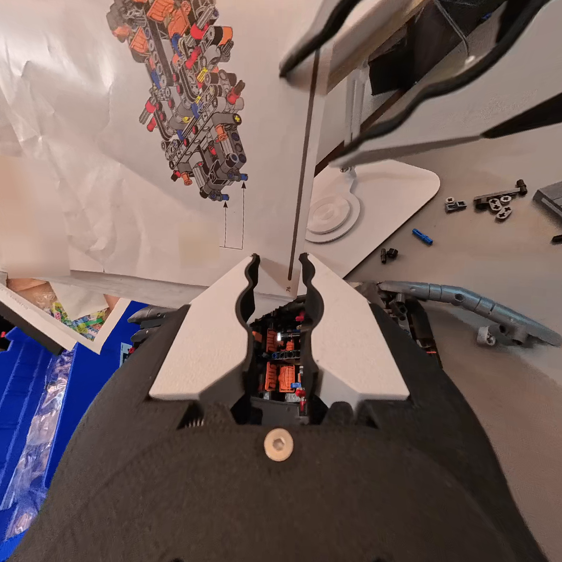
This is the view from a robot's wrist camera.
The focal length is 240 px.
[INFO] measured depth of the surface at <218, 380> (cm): 6.6
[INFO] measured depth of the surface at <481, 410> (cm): 16.6
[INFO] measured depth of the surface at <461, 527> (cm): 3.9
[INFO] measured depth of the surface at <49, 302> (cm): 18.3
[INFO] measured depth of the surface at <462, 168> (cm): 26.3
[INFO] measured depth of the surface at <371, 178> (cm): 31.5
